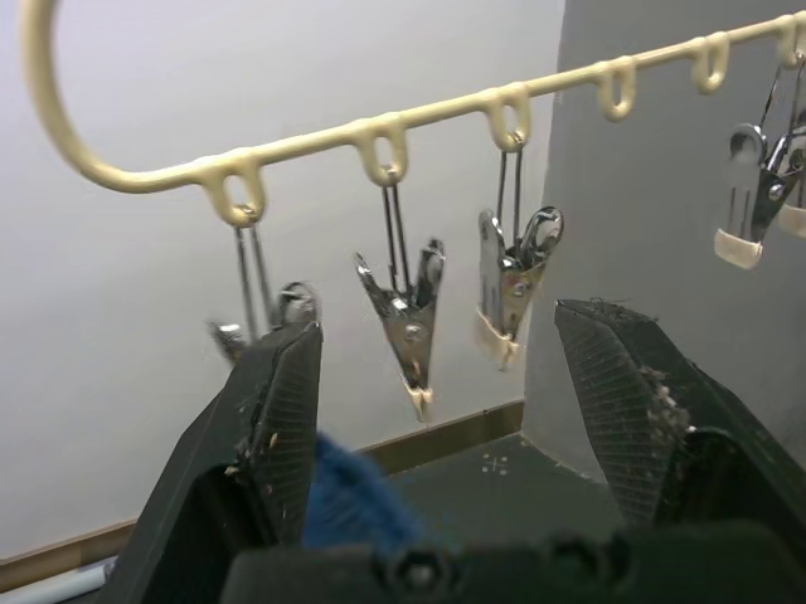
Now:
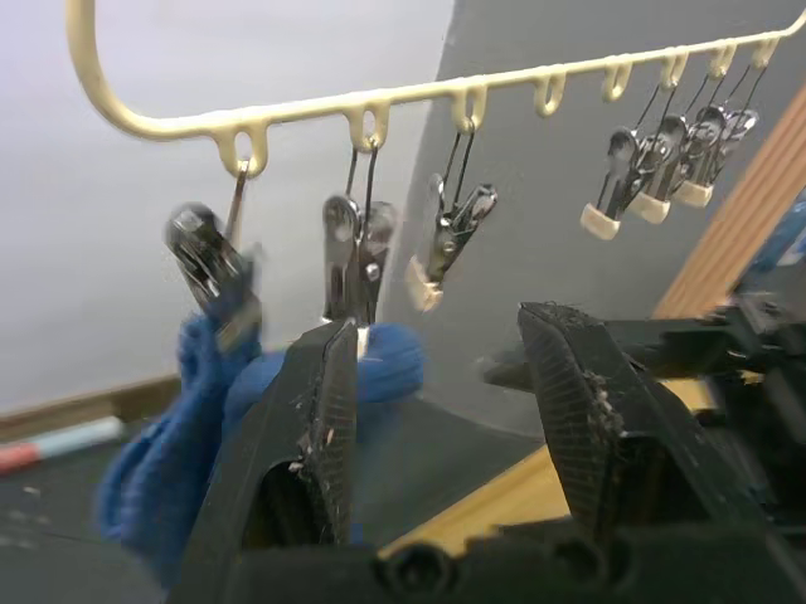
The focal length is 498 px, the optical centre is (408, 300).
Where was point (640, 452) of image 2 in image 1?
on the gripper
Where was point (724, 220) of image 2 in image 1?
out of view
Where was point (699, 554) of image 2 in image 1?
on the gripper
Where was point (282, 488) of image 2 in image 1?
on the gripper
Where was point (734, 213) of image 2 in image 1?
out of view
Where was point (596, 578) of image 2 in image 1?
on the gripper
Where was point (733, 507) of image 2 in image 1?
on the gripper
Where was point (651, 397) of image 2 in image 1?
on the gripper
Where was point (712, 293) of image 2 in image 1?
out of view
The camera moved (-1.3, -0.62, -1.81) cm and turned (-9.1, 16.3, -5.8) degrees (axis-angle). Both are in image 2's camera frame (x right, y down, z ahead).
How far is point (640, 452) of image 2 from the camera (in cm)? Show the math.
Match in image 1: it moves with the camera, so can't triangulate
Depth by eye: about 6.5 cm
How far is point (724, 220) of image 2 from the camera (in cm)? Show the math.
Match in image 1: out of view, so can't triangulate
Depth by eye: about 45.7 cm
